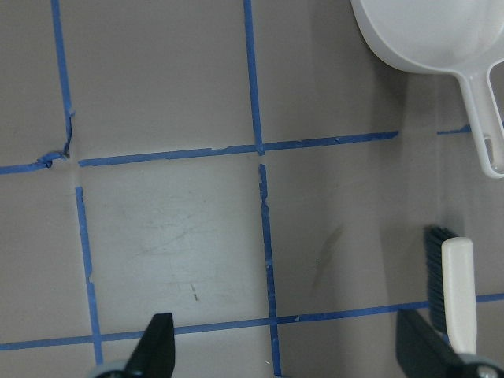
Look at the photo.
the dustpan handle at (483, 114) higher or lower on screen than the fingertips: Higher
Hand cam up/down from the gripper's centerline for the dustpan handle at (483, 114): Up
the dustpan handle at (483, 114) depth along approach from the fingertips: 26.7 cm
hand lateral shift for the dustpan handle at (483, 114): Right: 24.5 cm
